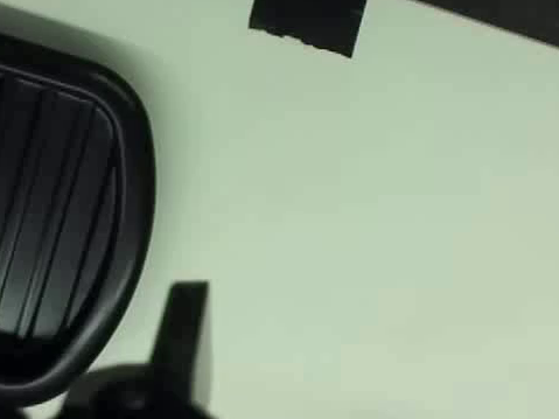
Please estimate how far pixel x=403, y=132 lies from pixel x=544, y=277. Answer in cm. Just about 10.4cm.
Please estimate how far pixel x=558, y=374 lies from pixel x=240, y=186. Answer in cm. Just about 19.0cm.
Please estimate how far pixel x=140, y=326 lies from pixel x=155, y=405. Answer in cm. Just about 29.2cm.
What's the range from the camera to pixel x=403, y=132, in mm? About 402mm.
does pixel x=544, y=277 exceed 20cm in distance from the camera Yes.
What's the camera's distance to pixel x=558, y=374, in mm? Depth: 437mm.
